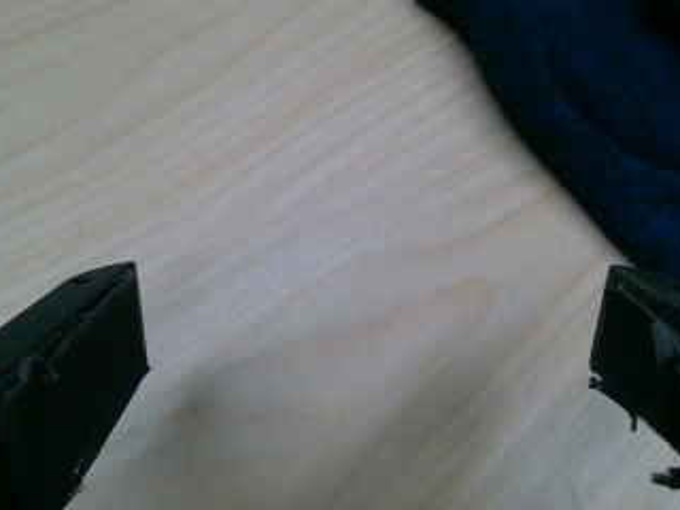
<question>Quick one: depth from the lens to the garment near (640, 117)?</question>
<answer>roughly 141 mm</answer>
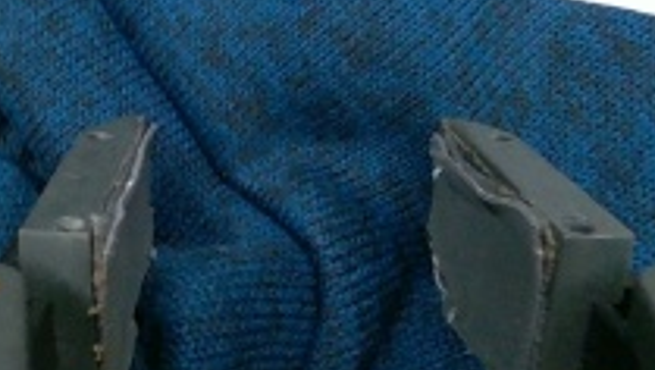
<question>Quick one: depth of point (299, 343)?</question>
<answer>roughly 101 mm</answer>
